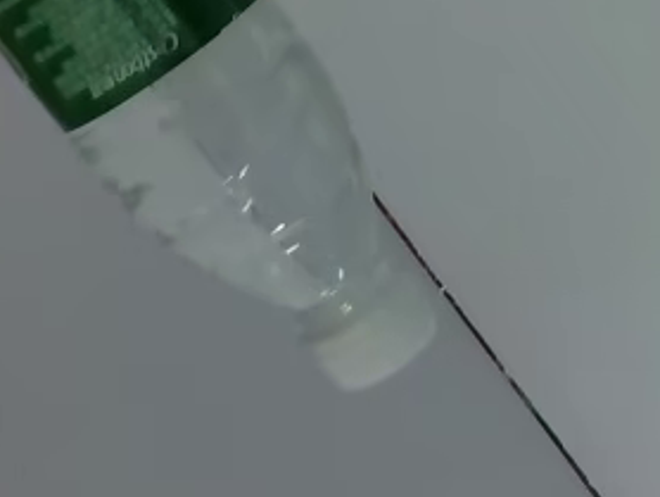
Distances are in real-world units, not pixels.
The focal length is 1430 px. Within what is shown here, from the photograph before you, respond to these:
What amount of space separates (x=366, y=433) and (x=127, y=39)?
1.959 ft

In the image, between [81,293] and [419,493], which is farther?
[419,493]

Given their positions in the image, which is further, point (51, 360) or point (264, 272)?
point (51, 360)

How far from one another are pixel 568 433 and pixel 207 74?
766 mm

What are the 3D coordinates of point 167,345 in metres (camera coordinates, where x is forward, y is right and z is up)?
(0.804, -0.087, -0.052)

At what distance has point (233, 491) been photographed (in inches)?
31.55

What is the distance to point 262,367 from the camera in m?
0.85

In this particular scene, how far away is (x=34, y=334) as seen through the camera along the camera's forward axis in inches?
29.25

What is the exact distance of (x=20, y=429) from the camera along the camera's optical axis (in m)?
0.72

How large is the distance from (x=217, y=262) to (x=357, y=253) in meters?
0.03

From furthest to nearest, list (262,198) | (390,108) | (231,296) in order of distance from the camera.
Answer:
1. (390,108)
2. (231,296)
3. (262,198)

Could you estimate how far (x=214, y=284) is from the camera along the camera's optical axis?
2.790 feet

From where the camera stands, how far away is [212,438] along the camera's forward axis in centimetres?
80.4

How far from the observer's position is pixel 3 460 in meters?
0.70

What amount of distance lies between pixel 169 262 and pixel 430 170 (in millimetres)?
221

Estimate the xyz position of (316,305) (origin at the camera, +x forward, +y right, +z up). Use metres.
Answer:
(0.365, -0.003, -0.014)

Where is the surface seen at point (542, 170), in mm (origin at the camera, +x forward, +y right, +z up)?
(947, 140, 52)

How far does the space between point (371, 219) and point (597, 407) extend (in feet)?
2.28

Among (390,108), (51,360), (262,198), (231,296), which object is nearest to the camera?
(262,198)

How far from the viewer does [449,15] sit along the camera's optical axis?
0.91 metres

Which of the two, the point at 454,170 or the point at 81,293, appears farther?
the point at 454,170

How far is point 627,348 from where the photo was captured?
997 mm

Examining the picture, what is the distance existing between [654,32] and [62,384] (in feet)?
1.34
